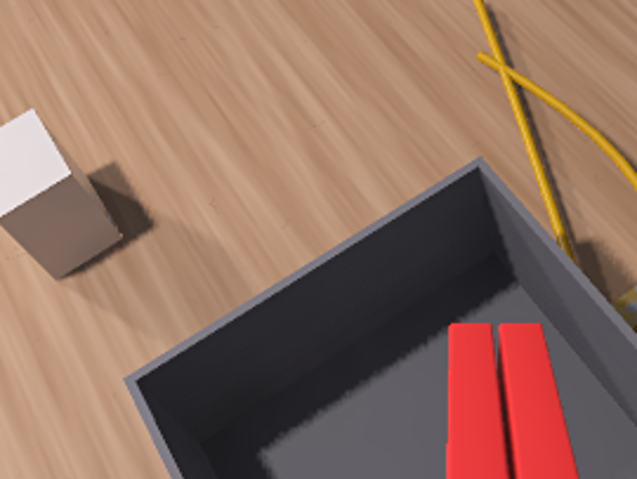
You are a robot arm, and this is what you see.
[request] From where the camera sits, does the spot at pixel (598, 430) lie nearer than the block located at (41, 194)? Reply YES or NO.
[reply] YES
[request] Which is the closer of the two, the bin located at (359, 447) or the spot at pixel (371, 43)?
[reply] the bin located at (359, 447)
[request] distance camera the spot at pixel (185, 277)
Measure in inches.
[reply] 12.7 inches
[request] I want to know how far the spot at pixel (130, 69) is from the camera. Measure in inches.
[reply] 14.8 inches
[request] what's the real distance the bin located at (359, 447) to the spot at pixel (598, 430)
Measure in inches.
[reply] 2.6 inches
[request] Q: distance between the spot at pixel (371, 43) and the block located at (41, 194) in inches?
[reply] 5.1 inches
[request] If you measured straight from the spot at pixel (543, 411) to the spot at pixel (414, 130) with a ruler, what would you get in inches?
[reply] 9.0 inches
[request] How far does the spot at pixel (130, 246) lie from the point of view of this shot in inches?
[reply] 13.2 inches
